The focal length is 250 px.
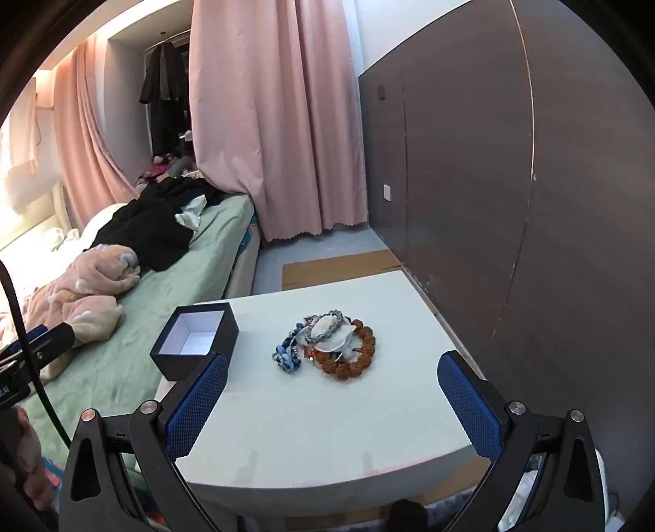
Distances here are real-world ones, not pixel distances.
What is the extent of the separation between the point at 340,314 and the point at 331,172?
1.443 metres

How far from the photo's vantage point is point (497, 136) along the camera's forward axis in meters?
0.465

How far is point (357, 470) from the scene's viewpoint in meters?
0.191

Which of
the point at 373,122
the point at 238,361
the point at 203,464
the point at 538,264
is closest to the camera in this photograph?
the point at 203,464

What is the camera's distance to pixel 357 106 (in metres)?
1.401

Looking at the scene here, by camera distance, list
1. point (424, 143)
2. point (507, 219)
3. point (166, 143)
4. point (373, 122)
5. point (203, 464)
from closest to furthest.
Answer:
point (203, 464) < point (507, 219) < point (424, 143) < point (373, 122) < point (166, 143)

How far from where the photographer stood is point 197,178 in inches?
51.53

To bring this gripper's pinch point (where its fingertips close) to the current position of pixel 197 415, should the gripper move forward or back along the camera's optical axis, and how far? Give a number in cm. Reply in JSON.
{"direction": "back", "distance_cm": 5.7}

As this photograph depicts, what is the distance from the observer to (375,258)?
4.778ft

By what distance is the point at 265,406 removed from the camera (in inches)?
10.53

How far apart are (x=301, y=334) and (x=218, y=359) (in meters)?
0.260

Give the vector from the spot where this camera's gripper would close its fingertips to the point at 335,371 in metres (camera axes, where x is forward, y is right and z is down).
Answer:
(0.164, 0.003, 0.073)

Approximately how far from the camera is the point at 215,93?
1080mm

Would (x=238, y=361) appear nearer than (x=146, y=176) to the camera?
Yes

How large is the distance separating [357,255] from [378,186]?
1.496ft

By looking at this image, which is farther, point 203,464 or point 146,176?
point 146,176

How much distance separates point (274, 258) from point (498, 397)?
160.0cm

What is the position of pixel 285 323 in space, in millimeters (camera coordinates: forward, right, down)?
(397, -74, 66)

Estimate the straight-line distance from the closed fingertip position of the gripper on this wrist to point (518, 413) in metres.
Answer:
0.094

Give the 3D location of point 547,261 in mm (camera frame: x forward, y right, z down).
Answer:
(407, 483, -45)

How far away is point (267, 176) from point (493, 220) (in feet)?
4.179

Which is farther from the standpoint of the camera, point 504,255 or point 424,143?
point 424,143

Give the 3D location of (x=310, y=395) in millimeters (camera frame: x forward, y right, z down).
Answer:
(280, -24, 135)

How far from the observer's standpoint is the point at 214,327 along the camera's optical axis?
380 mm

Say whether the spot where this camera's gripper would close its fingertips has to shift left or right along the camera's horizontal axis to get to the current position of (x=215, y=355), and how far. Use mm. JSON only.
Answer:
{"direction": "left", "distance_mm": 51}

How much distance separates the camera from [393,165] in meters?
1.194

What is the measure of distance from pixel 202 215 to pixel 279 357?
3.573ft
